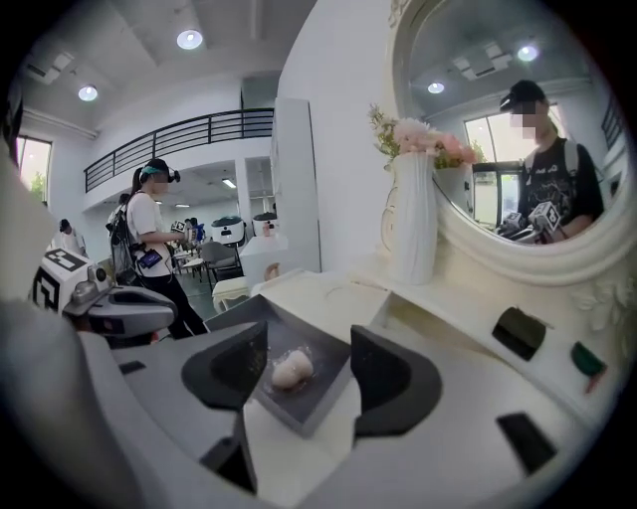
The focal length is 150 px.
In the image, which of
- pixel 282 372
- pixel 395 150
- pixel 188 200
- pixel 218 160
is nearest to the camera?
pixel 282 372

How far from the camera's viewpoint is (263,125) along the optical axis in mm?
2581

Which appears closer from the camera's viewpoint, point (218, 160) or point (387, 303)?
point (387, 303)

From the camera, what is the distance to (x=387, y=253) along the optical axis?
40.2cm

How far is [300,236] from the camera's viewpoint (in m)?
1.076

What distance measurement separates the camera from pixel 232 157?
2.506 meters

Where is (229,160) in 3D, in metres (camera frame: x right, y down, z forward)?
(-1.676, -1.897, 2.508)

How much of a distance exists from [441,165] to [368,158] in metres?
0.279

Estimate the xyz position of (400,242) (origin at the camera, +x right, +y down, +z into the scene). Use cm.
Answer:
(16.5, -2.4, 25.9)

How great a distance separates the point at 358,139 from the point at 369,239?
14.35 inches

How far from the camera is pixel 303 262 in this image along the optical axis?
1134mm

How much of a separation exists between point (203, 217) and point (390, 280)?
4.413m

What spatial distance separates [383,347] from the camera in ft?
0.203

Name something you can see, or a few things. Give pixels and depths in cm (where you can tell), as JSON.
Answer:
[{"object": "box", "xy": [314, 403]}, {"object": "puff", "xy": [291, 369], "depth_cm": 16.5}]

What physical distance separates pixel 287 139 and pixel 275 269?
2.992 feet

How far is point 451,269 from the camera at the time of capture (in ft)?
0.767

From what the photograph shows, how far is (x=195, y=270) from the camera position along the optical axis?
8.938ft

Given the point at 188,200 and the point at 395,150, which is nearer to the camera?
the point at 395,150
